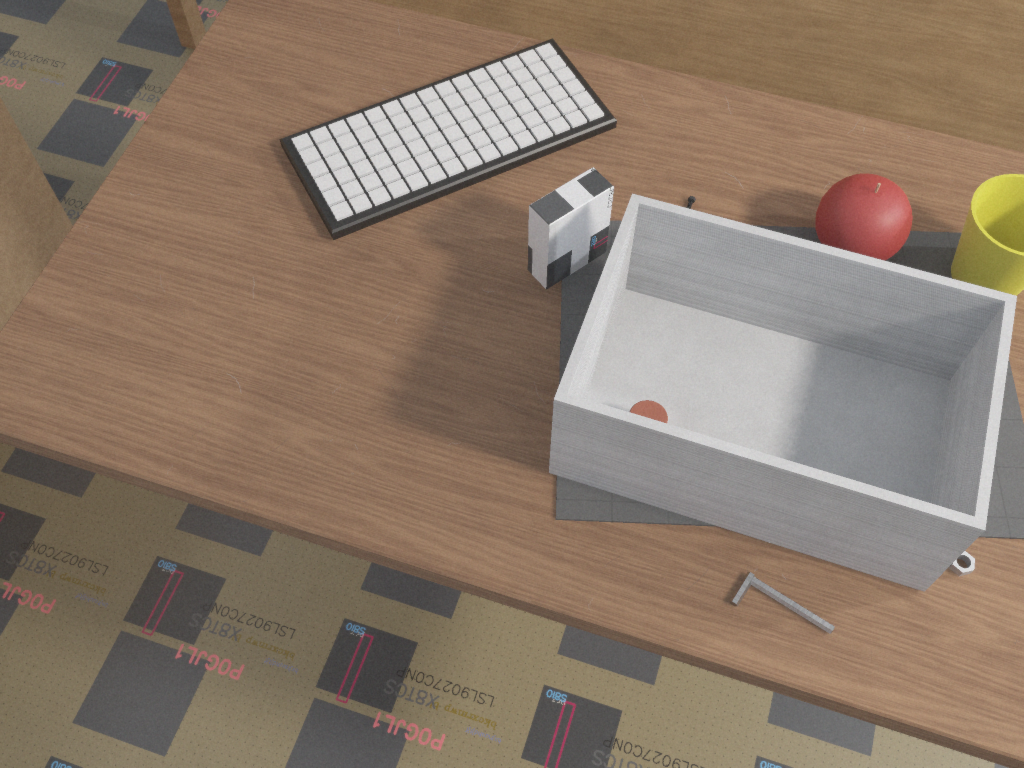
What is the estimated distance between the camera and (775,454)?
0.861 m

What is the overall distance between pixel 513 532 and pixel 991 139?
836mm

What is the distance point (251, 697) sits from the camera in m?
1.454

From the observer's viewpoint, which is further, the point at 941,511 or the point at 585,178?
the point at 585,178

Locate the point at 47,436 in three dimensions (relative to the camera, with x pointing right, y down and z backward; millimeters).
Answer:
(-383, 43, -875)

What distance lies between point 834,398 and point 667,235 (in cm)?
19.6

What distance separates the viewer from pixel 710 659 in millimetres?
783

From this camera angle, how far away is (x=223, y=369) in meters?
0.908

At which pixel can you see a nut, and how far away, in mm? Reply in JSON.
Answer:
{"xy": [967, 560], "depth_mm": 816}

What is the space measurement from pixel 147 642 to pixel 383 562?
80.5 cm

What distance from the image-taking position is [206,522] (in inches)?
62.40

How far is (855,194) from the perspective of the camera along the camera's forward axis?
35.75 inches

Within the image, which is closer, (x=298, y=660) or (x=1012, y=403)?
(x=1012, y=403)

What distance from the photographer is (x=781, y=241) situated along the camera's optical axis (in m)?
0.823

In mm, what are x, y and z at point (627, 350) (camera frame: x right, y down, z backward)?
(99, -29, -911)

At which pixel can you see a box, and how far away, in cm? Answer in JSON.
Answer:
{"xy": [569, 227], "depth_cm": 89.1}

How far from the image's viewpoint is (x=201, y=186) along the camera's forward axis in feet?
3.315

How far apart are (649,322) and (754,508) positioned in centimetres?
21.0

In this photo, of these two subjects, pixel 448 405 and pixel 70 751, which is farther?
pixel 70 751
